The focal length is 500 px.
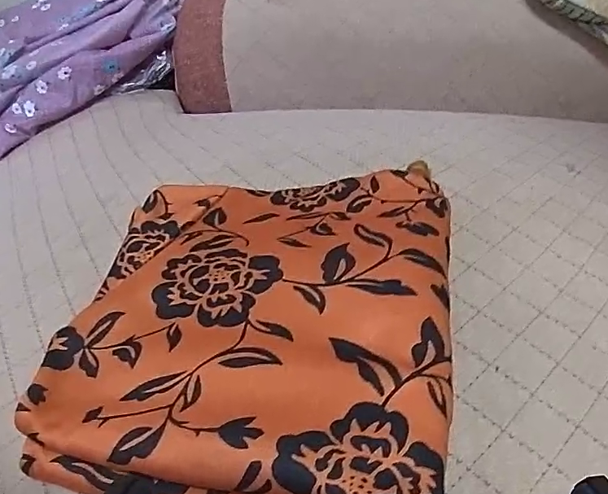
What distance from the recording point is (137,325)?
303 millimetres

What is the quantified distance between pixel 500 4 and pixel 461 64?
0.113 meters

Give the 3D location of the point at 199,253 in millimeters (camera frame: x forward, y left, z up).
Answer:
(347, 73, -3)

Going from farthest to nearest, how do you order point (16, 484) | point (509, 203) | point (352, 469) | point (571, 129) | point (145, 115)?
1. point (145, 115)
2. point (571, 129)
3. point (509, 203)
4. point (16, 484)
5. point (352, 469)

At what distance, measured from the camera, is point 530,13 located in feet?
1.997

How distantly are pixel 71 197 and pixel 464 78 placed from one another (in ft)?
1.735

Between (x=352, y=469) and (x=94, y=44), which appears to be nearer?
(x=352, y=469)

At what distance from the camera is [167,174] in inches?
21.86

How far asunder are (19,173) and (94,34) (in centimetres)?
26.8

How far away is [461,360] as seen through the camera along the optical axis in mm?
310

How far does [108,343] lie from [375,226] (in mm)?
199

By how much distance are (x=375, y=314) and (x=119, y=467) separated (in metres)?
0.167

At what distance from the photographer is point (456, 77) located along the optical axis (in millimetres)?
654

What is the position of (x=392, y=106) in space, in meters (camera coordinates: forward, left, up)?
(0.690, -0.121, 0.202)

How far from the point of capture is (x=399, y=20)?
649 millimetres

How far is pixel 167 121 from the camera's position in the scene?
2.275ft

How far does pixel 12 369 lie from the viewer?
340mm

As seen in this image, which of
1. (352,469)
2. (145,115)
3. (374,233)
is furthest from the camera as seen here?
(145,115)

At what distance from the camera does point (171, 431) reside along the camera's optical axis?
0.235 metres

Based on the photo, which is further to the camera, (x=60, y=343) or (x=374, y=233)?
(x=374, y=233)

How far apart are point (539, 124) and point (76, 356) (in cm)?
59.4

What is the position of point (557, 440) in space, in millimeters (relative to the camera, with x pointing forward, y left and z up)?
(251, -148, -110)

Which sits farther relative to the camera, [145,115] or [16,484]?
[145,115]
